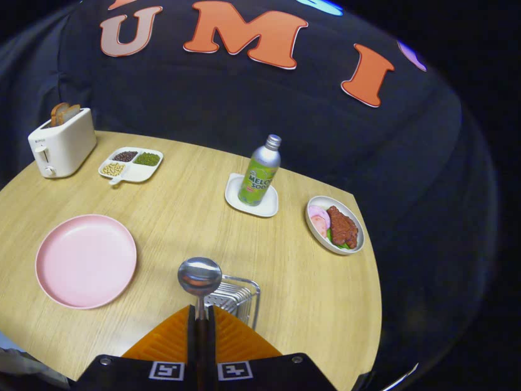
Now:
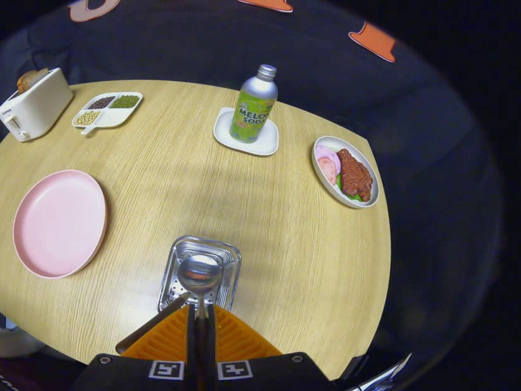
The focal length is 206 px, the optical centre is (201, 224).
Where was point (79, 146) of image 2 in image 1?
[106, 195]
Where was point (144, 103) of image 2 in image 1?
[164, 163]
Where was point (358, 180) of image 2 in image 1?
[346, 231]
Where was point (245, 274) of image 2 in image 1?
[256, 311]
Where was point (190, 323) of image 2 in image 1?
on the gripper
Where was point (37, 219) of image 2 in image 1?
[61, 254]
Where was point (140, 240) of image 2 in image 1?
[164, 283]
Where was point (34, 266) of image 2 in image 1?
[55, 295]
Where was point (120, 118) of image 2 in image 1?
[144, 175]
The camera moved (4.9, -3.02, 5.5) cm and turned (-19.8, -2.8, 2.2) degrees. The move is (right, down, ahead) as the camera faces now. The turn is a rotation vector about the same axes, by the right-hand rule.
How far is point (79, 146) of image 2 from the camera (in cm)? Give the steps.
Same point in image 1: (106, 195)
Lens distortion: too large to triangulate
Estimated depth ≈ 35.6 cm
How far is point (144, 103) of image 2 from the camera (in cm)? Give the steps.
Same point in image 1: (164, 163)
Lens distortion: too large to triangulate
Estimated depth ≈ 41.0 cm
